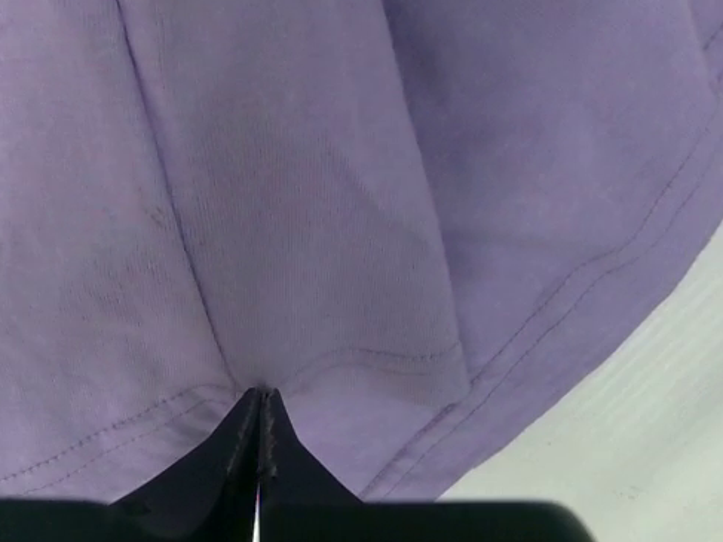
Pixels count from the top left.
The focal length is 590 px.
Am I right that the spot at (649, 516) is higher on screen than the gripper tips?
no
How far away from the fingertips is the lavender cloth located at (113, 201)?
2.4 inches
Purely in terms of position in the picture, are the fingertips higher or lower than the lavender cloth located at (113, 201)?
lower
